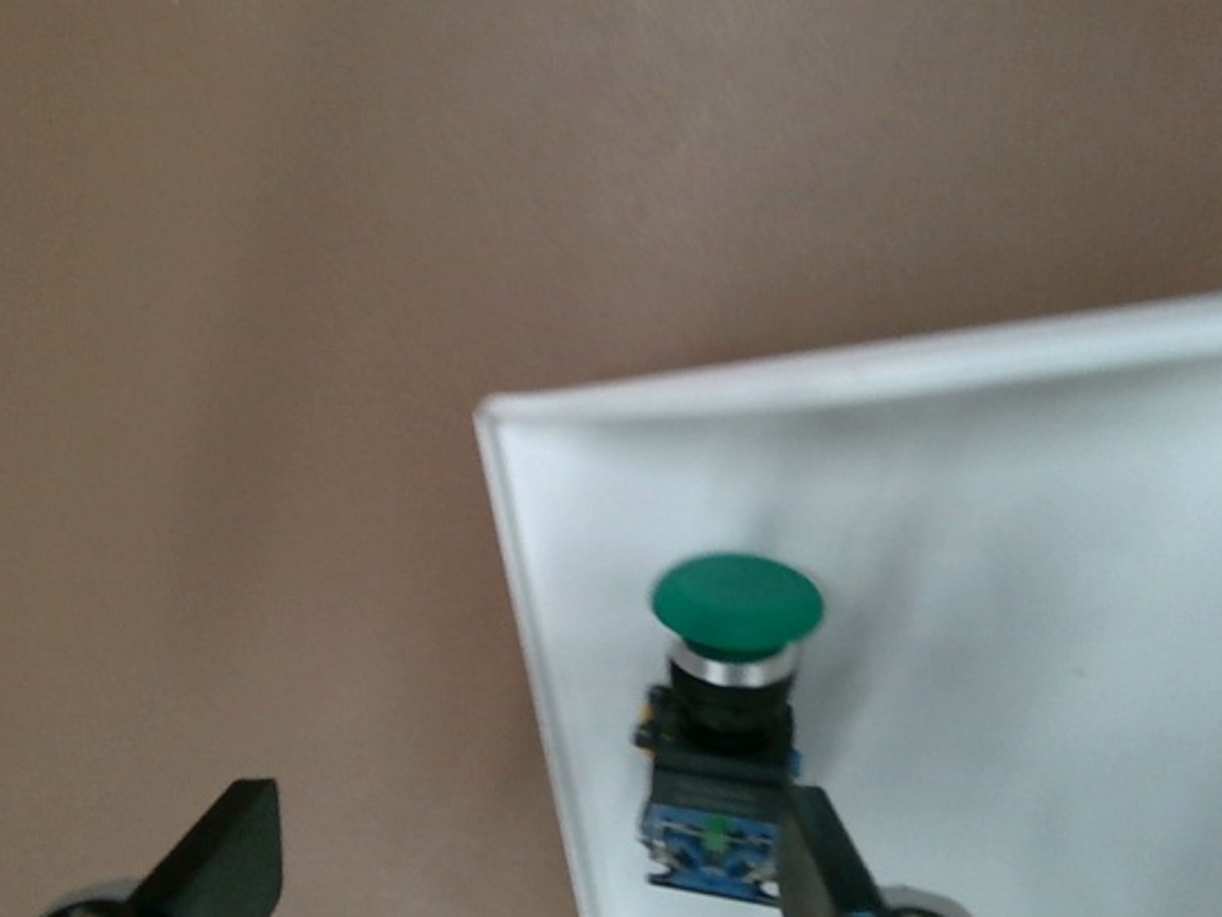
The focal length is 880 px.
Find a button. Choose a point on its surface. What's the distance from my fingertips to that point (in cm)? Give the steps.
Where the fingertips would meet: pixel (537, 809), depth: about 16.4 cm
Button: pixel (737, 599), depth: about 20.2 cm
Forward = object depth - fingertip depth = 20.2 - 16.4 = 3.8 cm
Right of the fingertips: about 4.4 cm
Down from the fingertips: about -3.5 cm
Total distance = sqrt(forward^2 + right^2 + down^2) = sqrt(3.8^2 + 4.4^2 + (-3.5)^2) = 6.8 cm
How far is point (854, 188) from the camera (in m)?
0.250
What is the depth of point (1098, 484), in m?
0.246
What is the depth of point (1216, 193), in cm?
23.2
